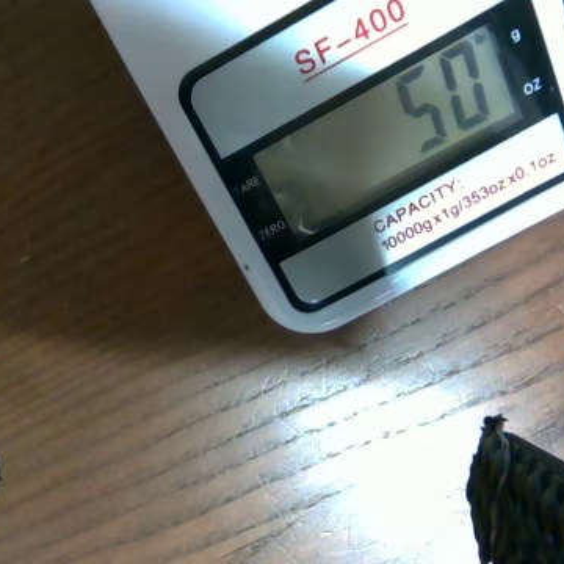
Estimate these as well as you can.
How far does the display extend at its longest?
Options: 2.7 cm | 0.7 cm | 1.4 cm | 5.1 cm
=> 5.1 cm
What is the depth value of the display?
Options: 1.2 cm | 2.5 cm | 10.1 cm | 5.0 cm
=> 10.1 cm
Measure the width of the display from the image. Answer in centimeters.
=> 2.0 cm
Measure the scale near (387,127) to the display near (444,104), straight line.
Options: 1.2 cm | 4.4 cm | 8.4 cm | 2.3 cm
=> 1.2 cm
What is the depth value of the scale?
Options: 10.2 cm | 31.9 cm | 18.1 cm
=> 10.2 cm
